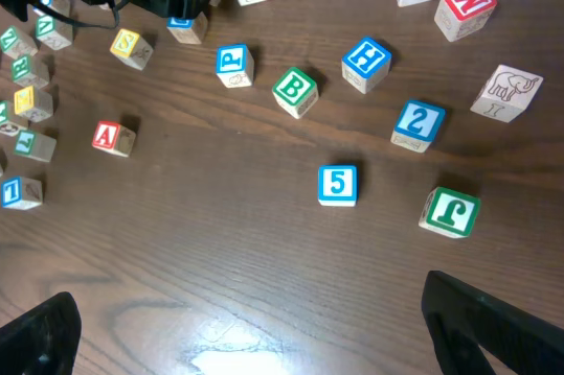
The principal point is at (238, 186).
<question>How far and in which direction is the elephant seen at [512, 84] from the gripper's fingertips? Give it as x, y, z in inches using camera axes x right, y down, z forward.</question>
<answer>(8.0, -4.4, 6.1)</answer>
